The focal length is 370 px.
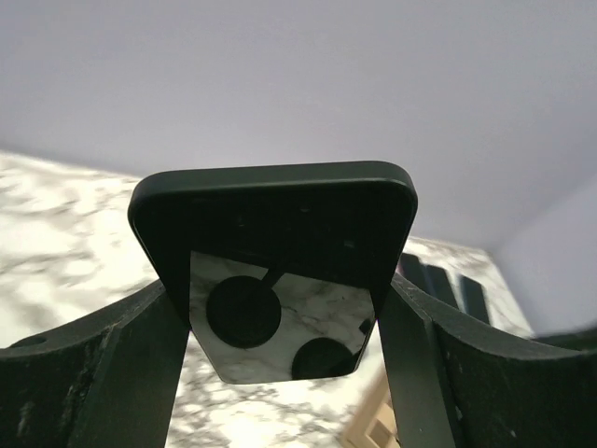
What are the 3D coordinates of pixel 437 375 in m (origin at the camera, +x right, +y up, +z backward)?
(0.030, -0.033, -0.080)

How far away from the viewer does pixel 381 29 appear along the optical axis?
1.653 ft

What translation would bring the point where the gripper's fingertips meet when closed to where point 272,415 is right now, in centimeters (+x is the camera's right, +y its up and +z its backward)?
(-3.1, -22.8, -32.9)

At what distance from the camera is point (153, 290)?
114mm

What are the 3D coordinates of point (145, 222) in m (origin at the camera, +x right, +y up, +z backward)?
(-0.039, 0.001, -0.092)

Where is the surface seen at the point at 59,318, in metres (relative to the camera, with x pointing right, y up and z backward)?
(-0.294, -0.110, -0.439)

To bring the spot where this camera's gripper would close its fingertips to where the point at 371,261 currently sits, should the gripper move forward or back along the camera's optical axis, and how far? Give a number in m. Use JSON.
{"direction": "back", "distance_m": 0.037}

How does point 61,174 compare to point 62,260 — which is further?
point 61,174

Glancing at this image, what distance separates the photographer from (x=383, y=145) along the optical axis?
66.7 centimetres

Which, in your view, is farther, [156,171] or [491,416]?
[156,171]

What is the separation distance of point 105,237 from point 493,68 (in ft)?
2.148

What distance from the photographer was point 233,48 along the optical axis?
493mm

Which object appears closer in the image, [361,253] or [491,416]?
[491,416]

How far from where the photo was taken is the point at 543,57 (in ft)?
1.886

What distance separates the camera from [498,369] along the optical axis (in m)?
0.056

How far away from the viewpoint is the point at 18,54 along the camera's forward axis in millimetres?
459

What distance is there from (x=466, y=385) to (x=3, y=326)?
511mm

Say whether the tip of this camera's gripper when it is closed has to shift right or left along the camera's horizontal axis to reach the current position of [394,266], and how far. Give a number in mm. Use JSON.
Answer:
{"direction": "right", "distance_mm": 35}

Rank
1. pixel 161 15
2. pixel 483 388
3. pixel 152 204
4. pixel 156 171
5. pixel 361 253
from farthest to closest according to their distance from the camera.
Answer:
pixel 156 171 → pixel 161 15 → pixel 361 253 → pixel 152 204 → pixel 483 388

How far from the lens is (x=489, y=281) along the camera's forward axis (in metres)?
0.914

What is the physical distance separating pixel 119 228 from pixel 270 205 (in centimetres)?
53.4

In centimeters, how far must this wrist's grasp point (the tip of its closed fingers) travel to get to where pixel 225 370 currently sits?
5.6

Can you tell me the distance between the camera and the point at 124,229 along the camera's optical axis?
557mm

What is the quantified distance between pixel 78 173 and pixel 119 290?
0.740ft

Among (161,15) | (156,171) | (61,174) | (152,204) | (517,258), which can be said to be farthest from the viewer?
(517,258)

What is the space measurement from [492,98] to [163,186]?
681 millimetres

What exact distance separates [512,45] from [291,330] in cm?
61.3
